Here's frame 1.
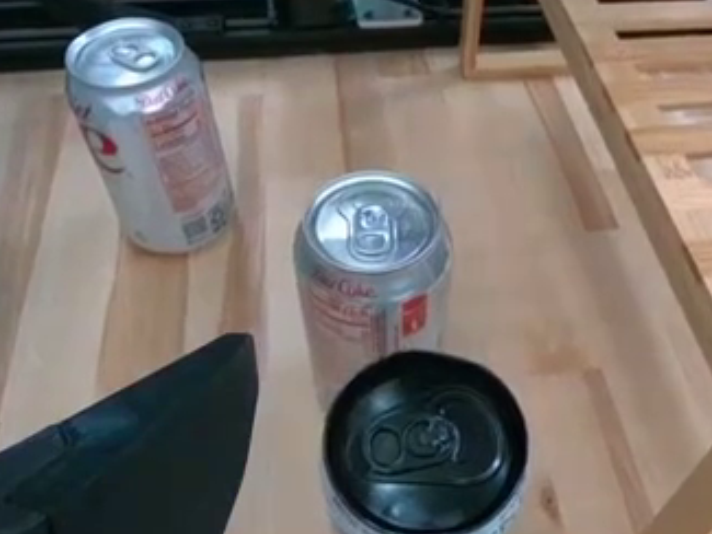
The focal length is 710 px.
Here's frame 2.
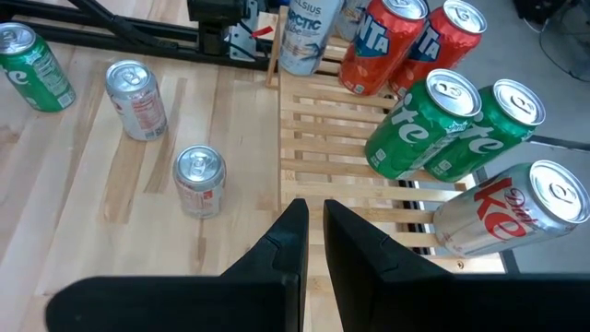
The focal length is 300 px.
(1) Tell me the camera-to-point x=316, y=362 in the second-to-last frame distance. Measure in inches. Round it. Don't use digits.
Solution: thirteen inches
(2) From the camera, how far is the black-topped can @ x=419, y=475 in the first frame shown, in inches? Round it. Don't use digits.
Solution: seven inches
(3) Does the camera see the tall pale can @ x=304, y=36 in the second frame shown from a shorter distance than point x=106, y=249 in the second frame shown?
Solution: yes
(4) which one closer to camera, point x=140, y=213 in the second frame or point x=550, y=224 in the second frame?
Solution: point x=550, y=224 in the second frame
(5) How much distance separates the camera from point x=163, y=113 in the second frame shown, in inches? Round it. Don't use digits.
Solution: nineteen inches
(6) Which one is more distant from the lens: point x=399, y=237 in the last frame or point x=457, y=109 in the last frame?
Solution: point x=399, y=237 in the last frame
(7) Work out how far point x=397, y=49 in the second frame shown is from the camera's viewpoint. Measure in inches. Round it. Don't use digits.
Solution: thirteen inches
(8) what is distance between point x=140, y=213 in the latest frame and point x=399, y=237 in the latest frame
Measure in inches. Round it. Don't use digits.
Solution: fourteen inches
